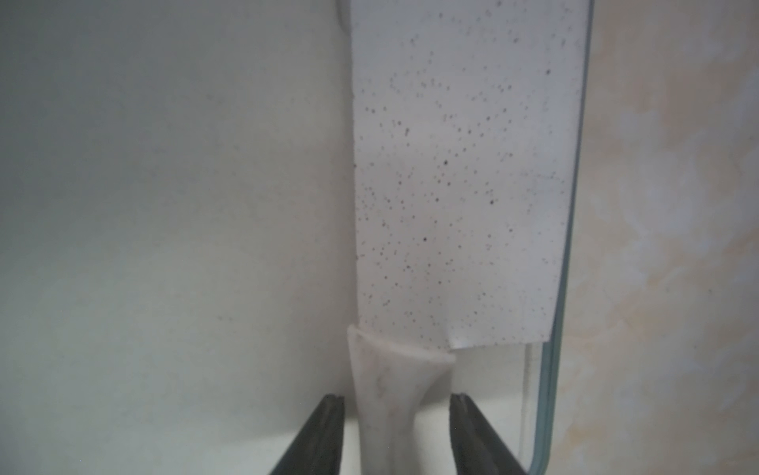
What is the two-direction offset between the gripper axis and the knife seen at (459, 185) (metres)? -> right by 0.024, up by 0.065
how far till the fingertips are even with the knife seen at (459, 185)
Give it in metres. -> 0.020
